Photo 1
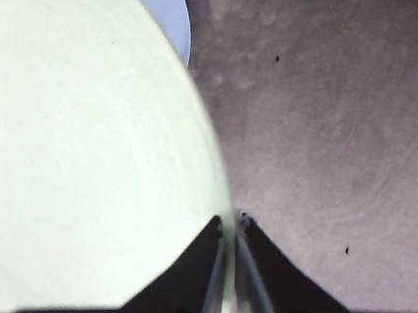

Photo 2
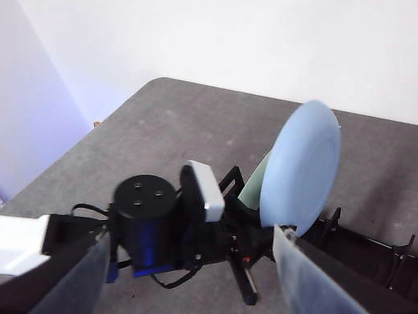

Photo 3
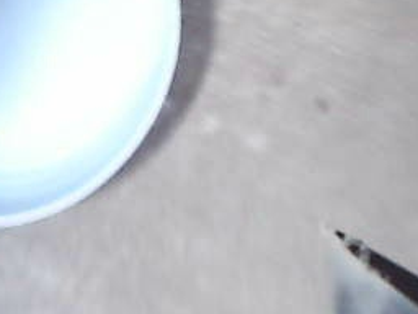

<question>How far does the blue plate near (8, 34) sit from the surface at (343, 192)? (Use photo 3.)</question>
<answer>As the crow flies, the surface at (343, 192) to the blue plate near (8, 34) is 7.7 in.</answer>
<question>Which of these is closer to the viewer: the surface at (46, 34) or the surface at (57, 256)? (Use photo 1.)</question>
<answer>Checking the surface at (46, 34) against the surface at (57, 256), the one with less depth is the surface at (46, 34).</answer>
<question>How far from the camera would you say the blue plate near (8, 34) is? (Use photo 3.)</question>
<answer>The blue plate near (8, 34) appears at a camera distance of 15.5 in.</answer>
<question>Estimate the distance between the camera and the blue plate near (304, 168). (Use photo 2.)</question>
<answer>The distance from the camera to the blue plate near (304, 168) is 16.2 in.</answer>
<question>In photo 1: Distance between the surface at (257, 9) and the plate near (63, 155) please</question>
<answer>The estimated distance from the plate near (63, 155) to the surface at (257, 9) is 10.0 in.</answer>
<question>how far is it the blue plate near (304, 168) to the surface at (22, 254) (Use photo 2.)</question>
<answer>Going straight from the blue plate near (304, 168) to the surface at (22, 254) covers 12.4 in.</answer>
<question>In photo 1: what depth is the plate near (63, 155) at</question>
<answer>The depth of the plate near (63, 155) is 6.7 in.</answer>
